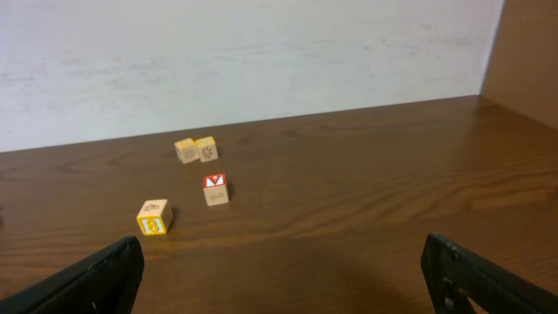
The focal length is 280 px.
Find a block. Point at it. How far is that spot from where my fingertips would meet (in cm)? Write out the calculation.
Where the fingertips would meet: pixel (275, 259), depth ≈ 9.5 cm
Block: pixel (153, 217), depth ≈ 33.3 cm
Forward = object depth - fingertip depth = 33.3 - 9.5 = 23.8 cm
Right of the fingertips ≈ -14.5 cm
Down from the fingertips ≈ 3.8 cm
Total distance = sqrt(forward^2 + right^2 + down^2) = sqrt(23.8^2 + (-14.5)^2 + 3.8^2) = 28.1 cm
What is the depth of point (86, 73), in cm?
53.0
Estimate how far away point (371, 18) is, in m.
0.542
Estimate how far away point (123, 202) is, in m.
0.408
